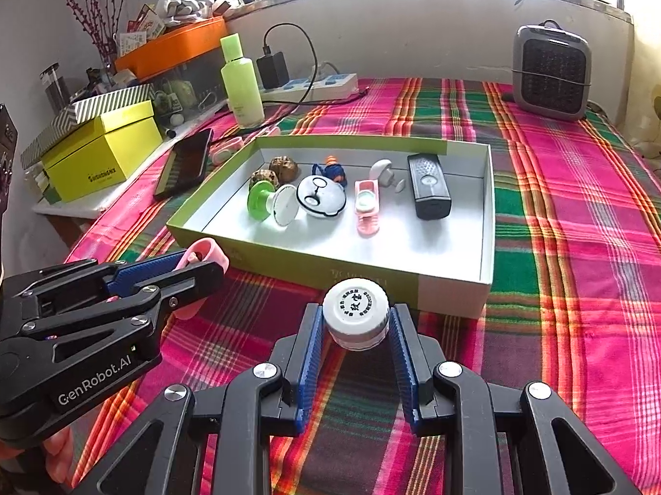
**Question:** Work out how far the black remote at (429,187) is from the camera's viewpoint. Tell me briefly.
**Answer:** From the viewpoint of this photo, the black remote at (429,187) is 21.6 cm away.

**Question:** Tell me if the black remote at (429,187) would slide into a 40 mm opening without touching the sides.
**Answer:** Yes.

